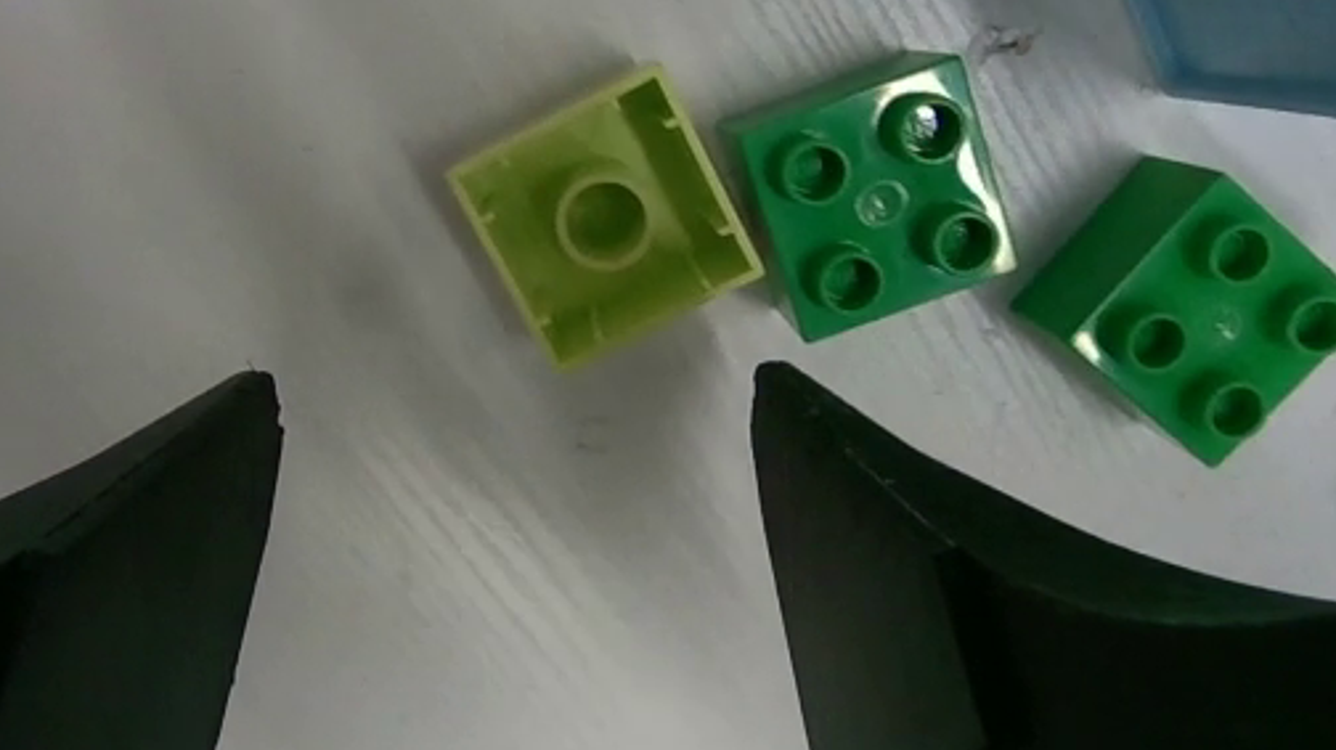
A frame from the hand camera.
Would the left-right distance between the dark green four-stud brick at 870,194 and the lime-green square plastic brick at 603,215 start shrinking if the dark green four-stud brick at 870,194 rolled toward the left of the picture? yes
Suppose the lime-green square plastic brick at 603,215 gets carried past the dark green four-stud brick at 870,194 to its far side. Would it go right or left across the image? right
